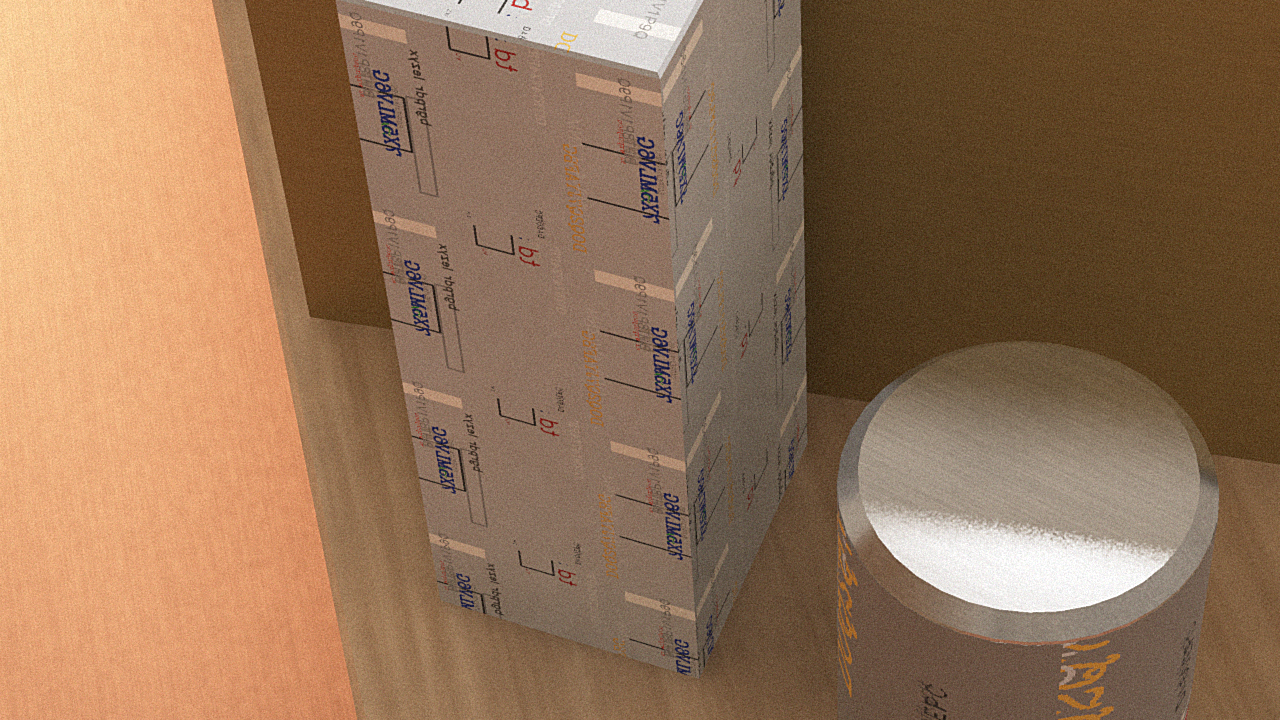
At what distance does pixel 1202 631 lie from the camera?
69.9 centimetres

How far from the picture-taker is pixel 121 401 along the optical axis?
5.067 ft

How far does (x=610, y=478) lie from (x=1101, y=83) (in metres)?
0.134

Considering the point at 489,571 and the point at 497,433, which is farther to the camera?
the point at 489,571

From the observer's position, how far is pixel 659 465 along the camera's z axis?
63.9 cm

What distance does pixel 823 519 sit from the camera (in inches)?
28.54

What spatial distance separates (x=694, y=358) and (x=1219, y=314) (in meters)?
0.141

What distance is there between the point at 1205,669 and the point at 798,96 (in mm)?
164

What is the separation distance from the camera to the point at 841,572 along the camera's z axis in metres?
0.607

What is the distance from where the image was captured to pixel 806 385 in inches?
29.45

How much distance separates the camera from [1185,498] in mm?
586

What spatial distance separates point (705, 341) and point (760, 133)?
0.044 m

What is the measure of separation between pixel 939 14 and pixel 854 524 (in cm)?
11.9

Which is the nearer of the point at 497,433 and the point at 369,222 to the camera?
the point at 497,433

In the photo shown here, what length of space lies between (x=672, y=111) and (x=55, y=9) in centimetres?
122.9

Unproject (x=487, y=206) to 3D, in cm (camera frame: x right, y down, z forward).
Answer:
(-3.0, -3.0, 59.6)

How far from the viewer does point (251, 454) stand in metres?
1.518

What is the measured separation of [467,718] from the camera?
27.32 inches

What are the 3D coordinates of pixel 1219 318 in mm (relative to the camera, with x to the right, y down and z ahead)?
(132, -9, 694)

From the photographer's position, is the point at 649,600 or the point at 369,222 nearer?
the point at 649,600

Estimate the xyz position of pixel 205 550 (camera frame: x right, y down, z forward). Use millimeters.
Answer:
(-211, 92, 1481)
